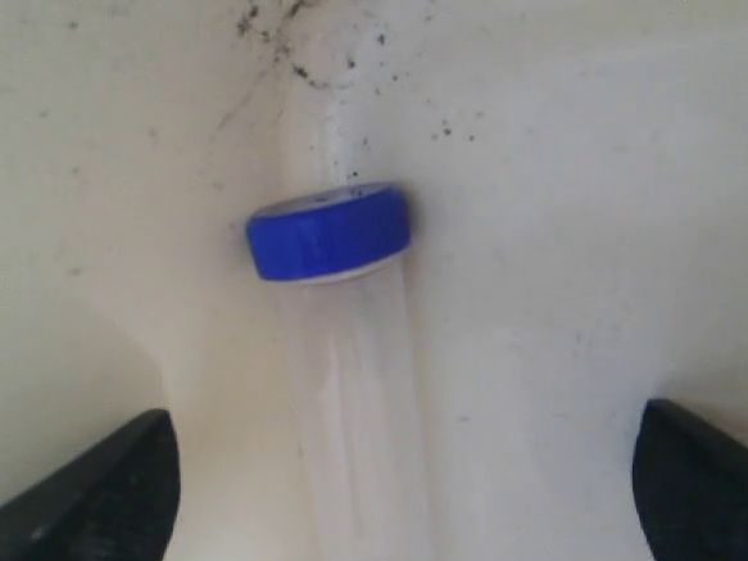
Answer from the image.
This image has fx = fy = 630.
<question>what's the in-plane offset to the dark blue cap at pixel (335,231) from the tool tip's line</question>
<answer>left by 1 centimeter, then up by 4 centimeters</answer>
